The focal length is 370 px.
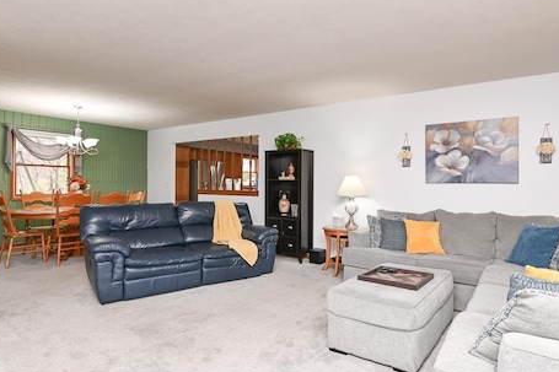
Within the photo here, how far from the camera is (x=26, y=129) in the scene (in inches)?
264

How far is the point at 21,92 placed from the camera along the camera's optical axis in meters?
5.21

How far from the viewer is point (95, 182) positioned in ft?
25.1

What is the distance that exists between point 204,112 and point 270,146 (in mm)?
1239

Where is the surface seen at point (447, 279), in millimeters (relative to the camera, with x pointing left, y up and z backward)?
(-1337, -739, -2909)

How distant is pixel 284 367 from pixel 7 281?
3787 mm

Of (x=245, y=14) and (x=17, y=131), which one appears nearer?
(x=245, y=14)

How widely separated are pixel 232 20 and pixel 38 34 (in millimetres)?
1676

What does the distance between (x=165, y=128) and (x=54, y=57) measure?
4.46 metres

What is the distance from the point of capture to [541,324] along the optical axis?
1278 mm

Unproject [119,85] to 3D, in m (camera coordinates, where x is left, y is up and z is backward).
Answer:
(1.95, 1.24, -4.70)

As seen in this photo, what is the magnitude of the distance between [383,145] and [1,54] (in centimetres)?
437

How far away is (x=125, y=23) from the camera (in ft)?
9.59

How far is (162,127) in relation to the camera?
795 cm

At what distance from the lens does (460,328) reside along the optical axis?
1.88 meters

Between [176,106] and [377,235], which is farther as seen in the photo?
[176,106]

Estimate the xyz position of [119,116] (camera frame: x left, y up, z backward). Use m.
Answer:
(2.79, 1.23, -6.73)

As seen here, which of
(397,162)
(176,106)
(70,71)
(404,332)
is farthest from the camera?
(176,106)

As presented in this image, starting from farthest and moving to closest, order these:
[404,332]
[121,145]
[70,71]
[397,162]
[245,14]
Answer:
[121,145] > [397,162] > [70,71] > [245,14] > [404,332]

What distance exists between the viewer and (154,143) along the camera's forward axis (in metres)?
8.41

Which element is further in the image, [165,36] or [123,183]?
[123,183]

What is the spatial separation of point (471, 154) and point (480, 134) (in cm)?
25

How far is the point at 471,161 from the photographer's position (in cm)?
439
